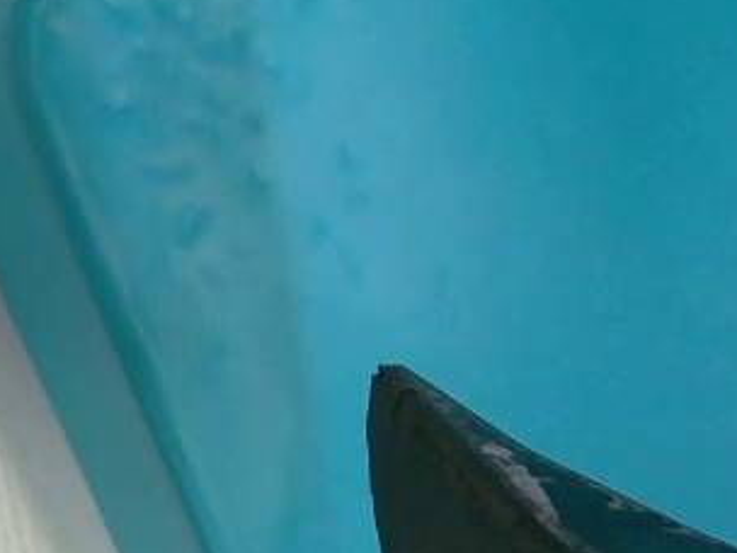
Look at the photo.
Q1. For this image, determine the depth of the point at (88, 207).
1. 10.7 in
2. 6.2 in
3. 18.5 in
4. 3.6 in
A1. 2. 6.2 in

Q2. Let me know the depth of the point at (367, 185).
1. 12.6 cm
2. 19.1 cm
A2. 2. 19.1 cm

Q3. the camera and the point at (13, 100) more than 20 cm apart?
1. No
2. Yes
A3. 1. No

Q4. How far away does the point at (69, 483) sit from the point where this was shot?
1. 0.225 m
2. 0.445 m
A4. 1. 0.225 m

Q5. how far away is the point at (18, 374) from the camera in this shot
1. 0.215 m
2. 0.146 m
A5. 1. 0.215 m

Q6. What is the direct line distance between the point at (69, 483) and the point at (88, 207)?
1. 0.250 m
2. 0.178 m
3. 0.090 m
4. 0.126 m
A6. 3. 0.090 m

